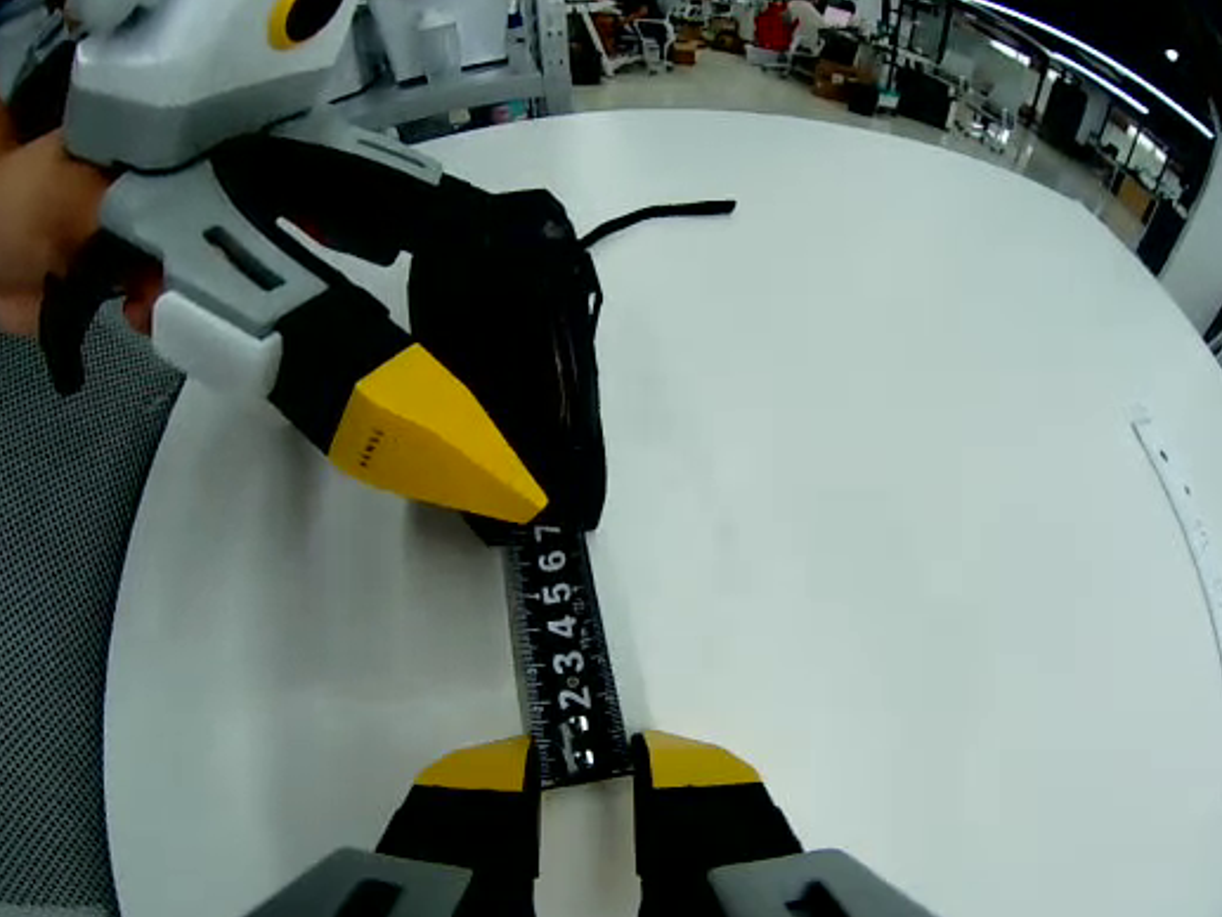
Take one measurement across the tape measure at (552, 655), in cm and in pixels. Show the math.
Physical size ≈ 2.3 cm
Edge pixels: (515, 664), (605, 644)
Size in pixels = √((605 − 515)² + (664 − 644)²) = 92 px
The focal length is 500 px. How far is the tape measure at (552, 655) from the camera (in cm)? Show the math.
Depth = focal length × physical size ÷ size in pixels = 500 × 2.3 ÷ 92 = 12.5 cm
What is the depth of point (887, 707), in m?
0.121
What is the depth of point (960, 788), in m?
0.104
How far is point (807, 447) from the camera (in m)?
0.168
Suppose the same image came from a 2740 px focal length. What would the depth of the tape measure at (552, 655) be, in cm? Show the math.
Depth = focal length × physical size ÷ size in pixels = 2740 × 2.3 ÷ 92 = 68.5 cm
